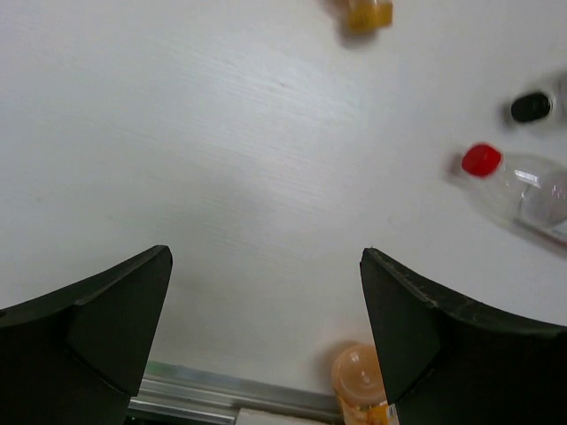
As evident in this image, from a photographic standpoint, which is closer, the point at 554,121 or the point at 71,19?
the point at 71,19

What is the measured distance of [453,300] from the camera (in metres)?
0.087

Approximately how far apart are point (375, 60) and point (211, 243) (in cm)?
23.6

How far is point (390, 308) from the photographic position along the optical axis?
0.365ft

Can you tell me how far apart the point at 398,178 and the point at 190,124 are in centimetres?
21.0

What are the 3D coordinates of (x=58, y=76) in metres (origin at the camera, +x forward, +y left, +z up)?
(0.295, 0.187, 0.120)

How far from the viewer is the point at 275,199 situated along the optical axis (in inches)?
13.25

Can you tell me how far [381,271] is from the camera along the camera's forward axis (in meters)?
0.120

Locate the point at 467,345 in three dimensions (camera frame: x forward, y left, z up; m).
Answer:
(0.066, -0.037, -0.025)

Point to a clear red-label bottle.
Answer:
(527, 186)

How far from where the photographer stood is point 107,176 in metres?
0.311

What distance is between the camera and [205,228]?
1.082ft

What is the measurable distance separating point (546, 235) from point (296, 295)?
29.3cm

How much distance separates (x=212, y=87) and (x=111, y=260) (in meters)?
0.185

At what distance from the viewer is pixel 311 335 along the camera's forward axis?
360mm

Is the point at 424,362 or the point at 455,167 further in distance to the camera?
the point at 455,167

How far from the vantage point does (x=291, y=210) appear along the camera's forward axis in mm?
340
